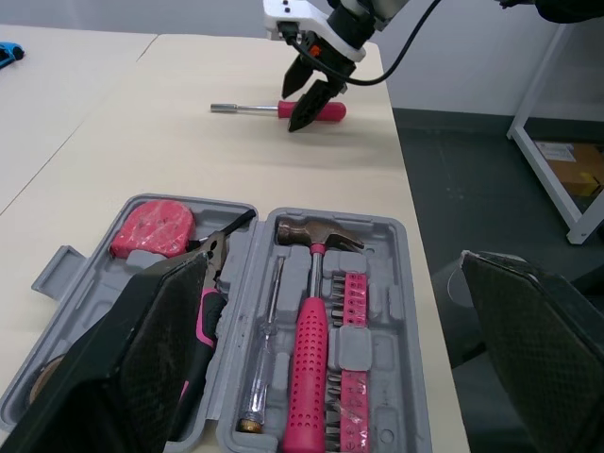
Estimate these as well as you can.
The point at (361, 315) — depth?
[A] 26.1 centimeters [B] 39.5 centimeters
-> [A] 26.1 centimeters
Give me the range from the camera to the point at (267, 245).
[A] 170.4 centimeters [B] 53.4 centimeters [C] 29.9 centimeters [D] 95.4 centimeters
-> [C] 29.9 centimeters
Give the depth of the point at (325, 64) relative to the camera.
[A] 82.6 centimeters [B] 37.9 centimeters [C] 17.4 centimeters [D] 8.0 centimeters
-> [B] 37.9 centimeters
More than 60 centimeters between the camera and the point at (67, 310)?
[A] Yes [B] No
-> [B] No
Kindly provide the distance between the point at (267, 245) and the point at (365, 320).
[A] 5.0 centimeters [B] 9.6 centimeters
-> [B] 9.6 centimeters
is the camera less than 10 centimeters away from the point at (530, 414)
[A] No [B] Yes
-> [B] Yes
